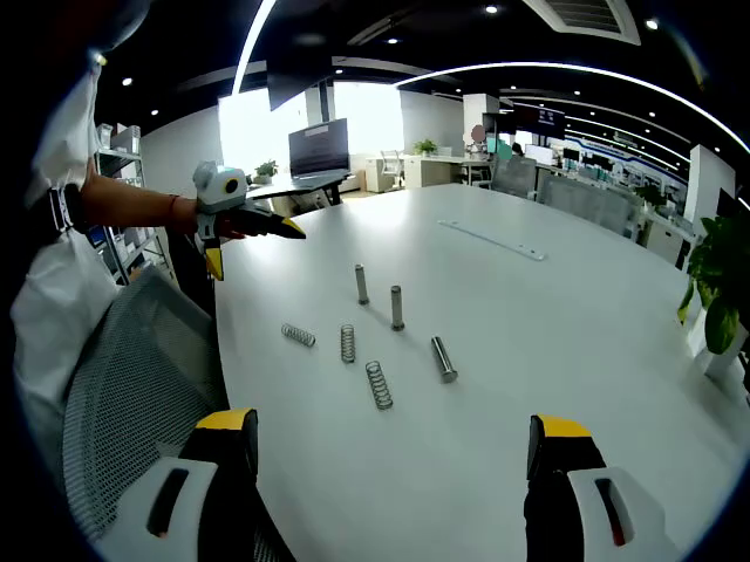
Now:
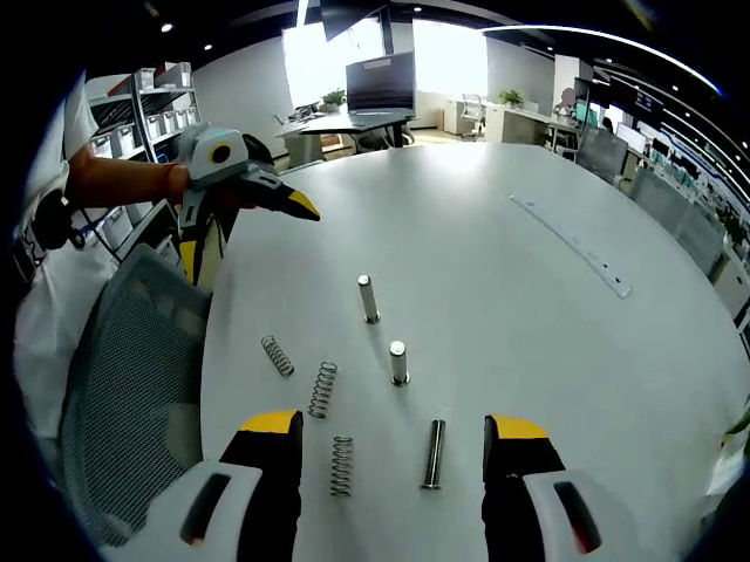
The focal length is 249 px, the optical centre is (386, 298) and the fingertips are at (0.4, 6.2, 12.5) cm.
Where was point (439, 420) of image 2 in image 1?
[435, 337]
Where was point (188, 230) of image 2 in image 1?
[209, 241]
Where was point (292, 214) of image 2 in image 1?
[283, 236]
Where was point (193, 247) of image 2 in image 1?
[218, 253]
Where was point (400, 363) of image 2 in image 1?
[398, 308]
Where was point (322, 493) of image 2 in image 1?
[368, 410]
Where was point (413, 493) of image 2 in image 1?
[435, 386]
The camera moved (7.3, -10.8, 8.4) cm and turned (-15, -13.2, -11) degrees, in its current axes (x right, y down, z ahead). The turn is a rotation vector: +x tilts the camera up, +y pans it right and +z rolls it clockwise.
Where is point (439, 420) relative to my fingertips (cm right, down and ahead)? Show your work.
Match in image 1: (435, 337)
Lens distortion: too large to triangulate
Depth ≈ 18.3 cm
Right of the camera ≈ 4.3 cm
Down from the camera ≈ 10.0 cm
Offset = (right, down, depth) − fingertips = (4.3, 10.0, 18.3) − (0.4, 6.2, 12.5) = (3.9, 3.8, 5.8) cm
Between the fingers? no
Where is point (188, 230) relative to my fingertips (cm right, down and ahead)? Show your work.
Match in image 1: (209, 241)
Lens distortion: too large to triangulate
Depth ≈ 19.7 cm
Right of the camera ≈ -21.4 cm
Down from the camera ≈ -7.3 cm
Offset = (right, down, depth) − fingertips = (-21.4, -7.3, 19.7) − (0.4, 6.2, 12.5) = (-21.8, -13.5, 7.2) cm
Between the fingers? no
